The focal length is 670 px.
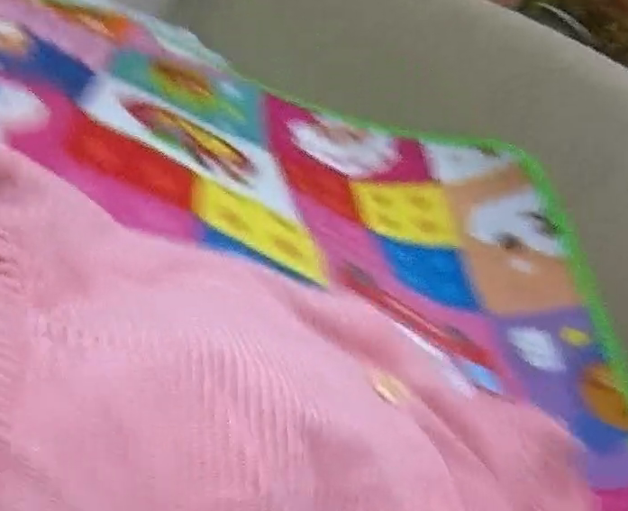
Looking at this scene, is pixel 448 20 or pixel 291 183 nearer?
pixel 291 183

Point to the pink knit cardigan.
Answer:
(152,419)

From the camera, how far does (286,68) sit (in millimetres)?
1132

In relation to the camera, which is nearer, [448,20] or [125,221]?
[125,221]

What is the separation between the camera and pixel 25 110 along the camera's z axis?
0.368 m

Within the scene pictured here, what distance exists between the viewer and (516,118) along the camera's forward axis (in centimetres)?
75.8

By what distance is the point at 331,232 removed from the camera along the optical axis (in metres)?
0.566

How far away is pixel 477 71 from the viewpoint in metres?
0.829

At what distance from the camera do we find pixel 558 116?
2.361 ft

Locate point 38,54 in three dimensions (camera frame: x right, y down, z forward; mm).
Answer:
(-230, -182, 534)

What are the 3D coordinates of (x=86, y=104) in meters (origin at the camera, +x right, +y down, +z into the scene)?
(-0.169, -0.120, 0.488)

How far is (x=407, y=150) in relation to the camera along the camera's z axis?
78.5 centimetres

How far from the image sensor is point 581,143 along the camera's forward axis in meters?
0.685

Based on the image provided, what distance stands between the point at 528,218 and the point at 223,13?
0.949m

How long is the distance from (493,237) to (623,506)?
0.313 metres

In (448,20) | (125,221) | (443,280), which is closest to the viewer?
(125,221)

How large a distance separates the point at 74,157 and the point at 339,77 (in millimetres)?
708

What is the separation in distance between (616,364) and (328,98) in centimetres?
61.7
